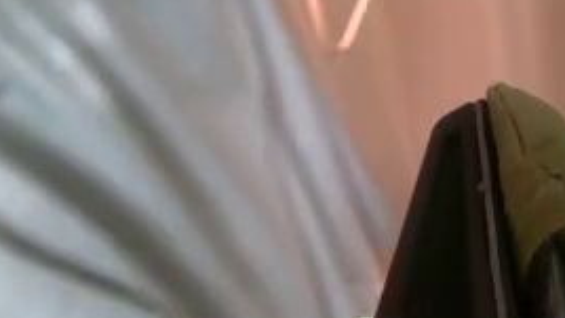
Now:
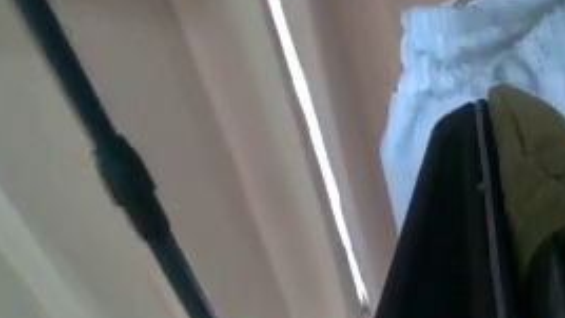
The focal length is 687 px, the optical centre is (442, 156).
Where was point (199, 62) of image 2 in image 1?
out of view
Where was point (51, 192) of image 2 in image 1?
out of view
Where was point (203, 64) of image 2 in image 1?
out of view
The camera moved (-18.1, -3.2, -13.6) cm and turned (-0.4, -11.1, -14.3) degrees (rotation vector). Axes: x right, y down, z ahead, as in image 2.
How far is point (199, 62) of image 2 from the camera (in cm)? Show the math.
Match in image 1: out of view, so can't triangulate
Depth by eye ≈ 76.0 cm
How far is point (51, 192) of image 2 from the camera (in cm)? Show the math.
Match in image 1: out of view, so can't triangulate
Depth by eye ≈ 85.9 cm
